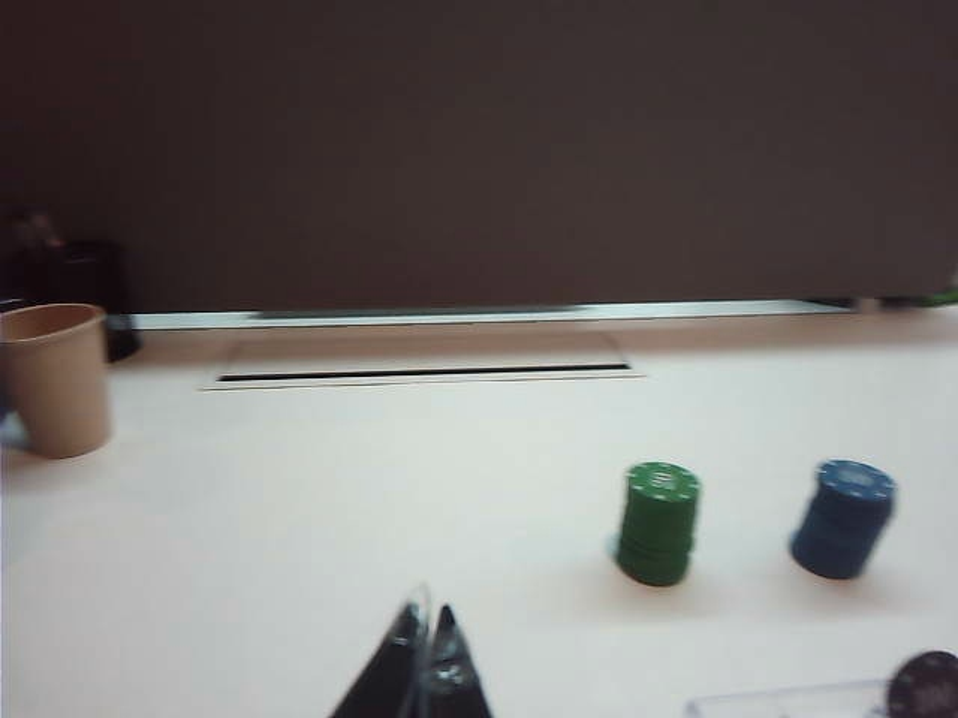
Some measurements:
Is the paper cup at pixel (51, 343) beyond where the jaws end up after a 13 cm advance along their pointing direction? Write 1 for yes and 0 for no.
1
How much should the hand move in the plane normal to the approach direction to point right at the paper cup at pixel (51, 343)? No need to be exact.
0.27 m left / 0.12 m down.
